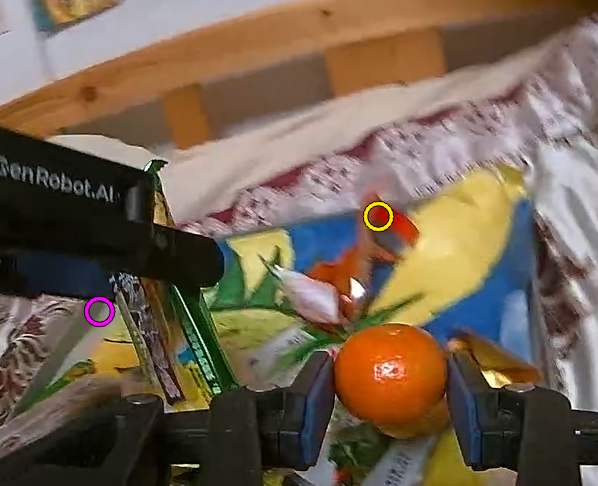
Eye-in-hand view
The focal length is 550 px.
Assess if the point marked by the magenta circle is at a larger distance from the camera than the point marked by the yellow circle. yes
